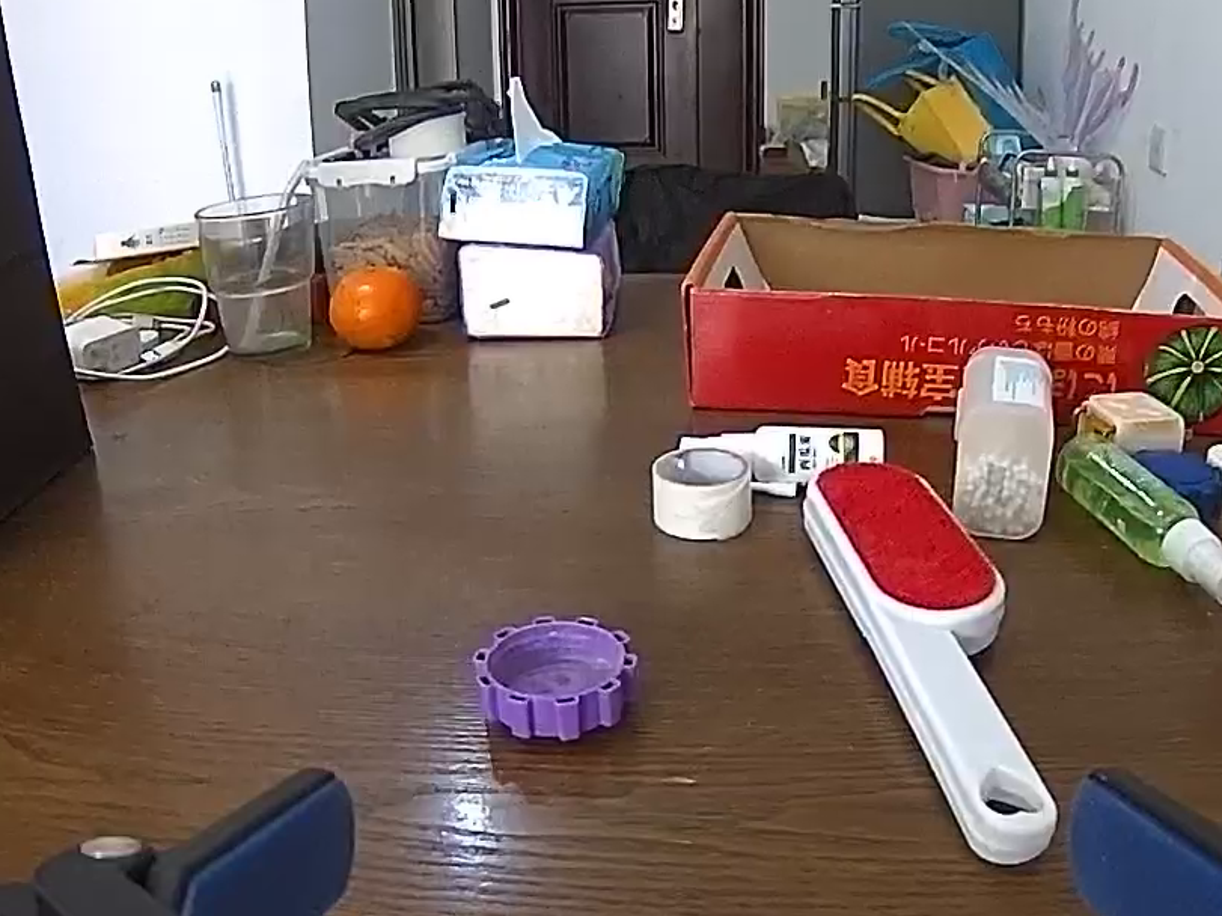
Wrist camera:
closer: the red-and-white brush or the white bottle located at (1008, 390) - the red-and-white brush
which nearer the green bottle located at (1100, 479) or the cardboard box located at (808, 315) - the green bottle
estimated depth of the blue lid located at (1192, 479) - 20 inches
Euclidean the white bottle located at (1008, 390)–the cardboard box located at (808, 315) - 6 inches
